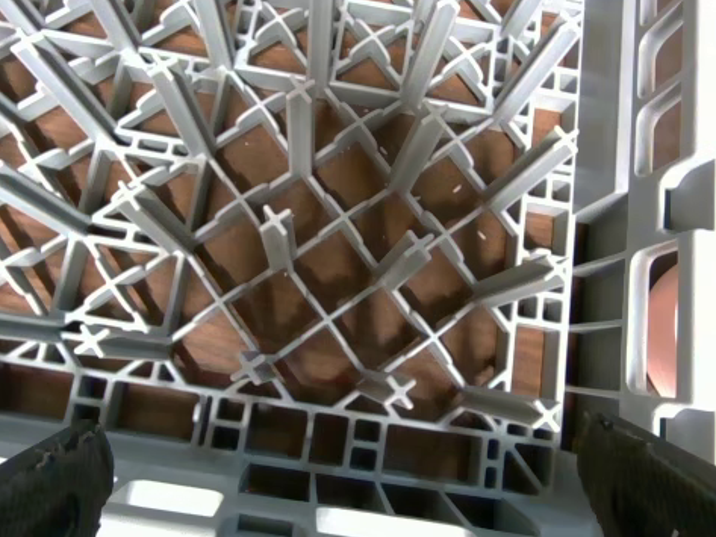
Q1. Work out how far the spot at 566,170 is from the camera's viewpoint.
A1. 0.284m

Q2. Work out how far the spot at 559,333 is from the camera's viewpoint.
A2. 0.267m

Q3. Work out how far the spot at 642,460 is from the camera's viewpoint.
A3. 0.078m

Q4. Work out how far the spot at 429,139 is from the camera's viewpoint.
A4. 0.204m

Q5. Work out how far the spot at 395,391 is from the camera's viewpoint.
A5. 0.214m

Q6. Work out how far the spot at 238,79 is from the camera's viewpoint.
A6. 0.276m

